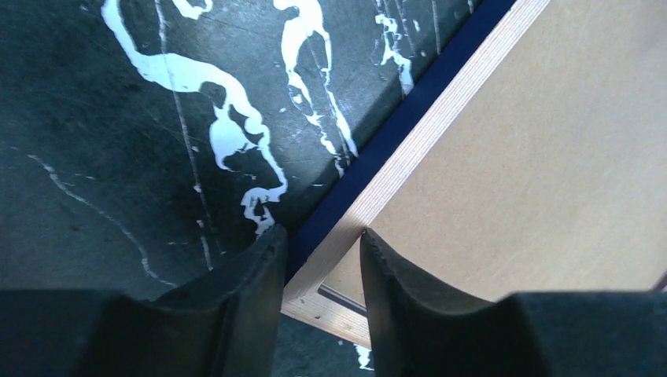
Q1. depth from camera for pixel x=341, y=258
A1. approx. 15.6 cm

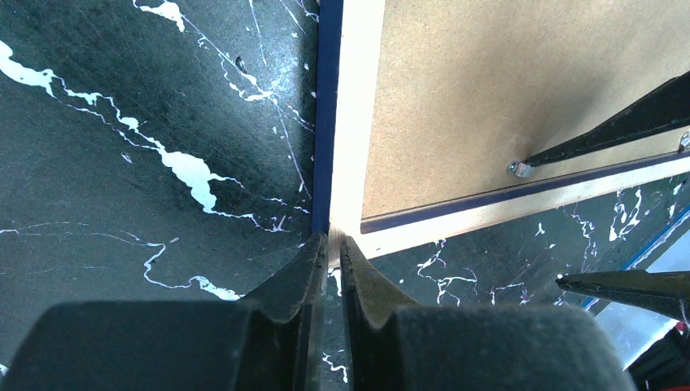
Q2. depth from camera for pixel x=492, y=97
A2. approx. 16.0 cm

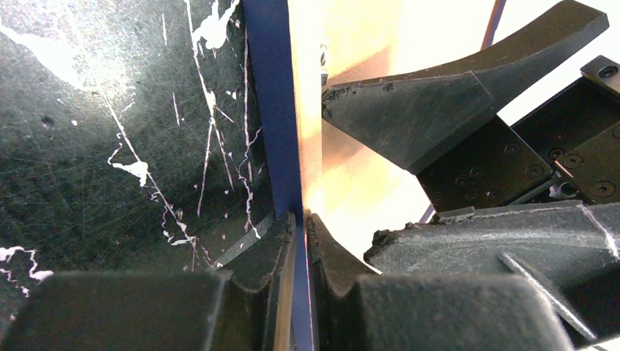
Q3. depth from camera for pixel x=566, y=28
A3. approx. 12.7 cm

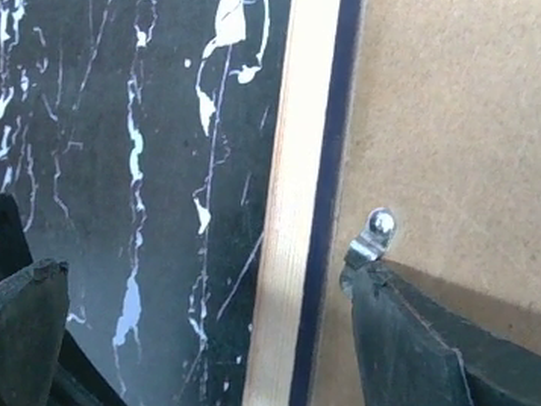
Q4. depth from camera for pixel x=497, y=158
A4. approx. 13.4 cm

